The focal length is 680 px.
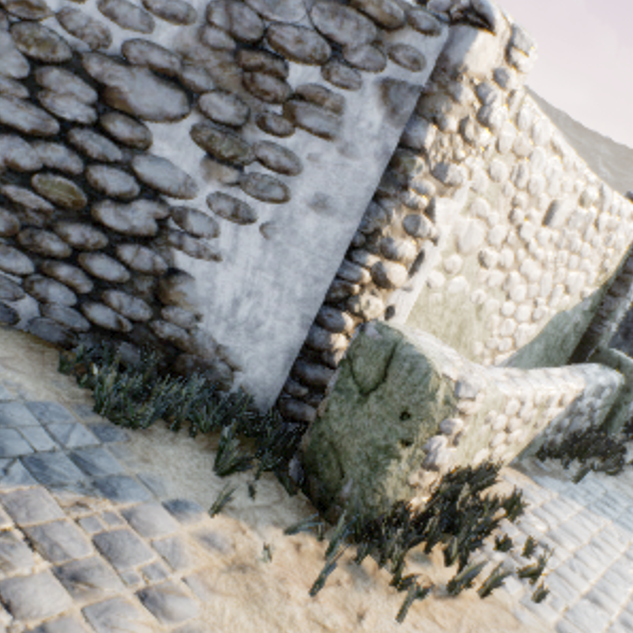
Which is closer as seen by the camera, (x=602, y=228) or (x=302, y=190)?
(x=302, y=190)

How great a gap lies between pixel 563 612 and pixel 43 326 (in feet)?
13.0

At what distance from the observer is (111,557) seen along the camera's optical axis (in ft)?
10.1

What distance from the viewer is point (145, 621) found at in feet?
9.27

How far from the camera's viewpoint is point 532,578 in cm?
445

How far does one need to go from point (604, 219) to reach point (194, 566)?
6.34m

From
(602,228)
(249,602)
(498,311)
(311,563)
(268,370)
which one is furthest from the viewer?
(602,228)

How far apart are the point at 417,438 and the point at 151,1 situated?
3.13m

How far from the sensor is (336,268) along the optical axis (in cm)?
451

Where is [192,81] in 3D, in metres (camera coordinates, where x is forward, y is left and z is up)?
(4.36, 0.77, 1.48)

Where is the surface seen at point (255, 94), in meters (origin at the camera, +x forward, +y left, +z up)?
(4.33, 0.37, 1.40)

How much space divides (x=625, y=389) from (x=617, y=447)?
76 cm

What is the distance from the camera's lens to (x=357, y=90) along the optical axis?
13.9 feet

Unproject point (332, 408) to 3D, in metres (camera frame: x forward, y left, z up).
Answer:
(4.29, -0.12, -0.58)

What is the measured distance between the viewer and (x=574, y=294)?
8196mm

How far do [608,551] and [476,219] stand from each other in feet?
9.89

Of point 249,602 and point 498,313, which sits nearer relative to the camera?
point 249,602

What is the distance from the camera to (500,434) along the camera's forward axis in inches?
225

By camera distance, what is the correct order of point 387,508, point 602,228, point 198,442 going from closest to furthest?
point 387,508, point 198,442, point 602,228

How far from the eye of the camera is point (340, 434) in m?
4.18

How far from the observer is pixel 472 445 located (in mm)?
5255

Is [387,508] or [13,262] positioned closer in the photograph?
[387,508]

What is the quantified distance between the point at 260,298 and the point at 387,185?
1.13m
